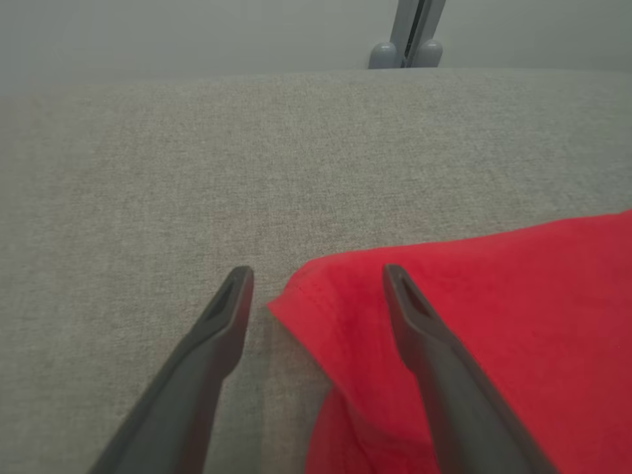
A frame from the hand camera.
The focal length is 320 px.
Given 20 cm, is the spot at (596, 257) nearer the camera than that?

Yep.

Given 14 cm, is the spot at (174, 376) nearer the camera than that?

Yep.

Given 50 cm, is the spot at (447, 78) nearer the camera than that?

Yep.

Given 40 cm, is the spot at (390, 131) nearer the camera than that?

Yep.

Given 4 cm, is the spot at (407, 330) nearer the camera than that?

Nope.

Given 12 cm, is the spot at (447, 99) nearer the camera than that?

Nope.

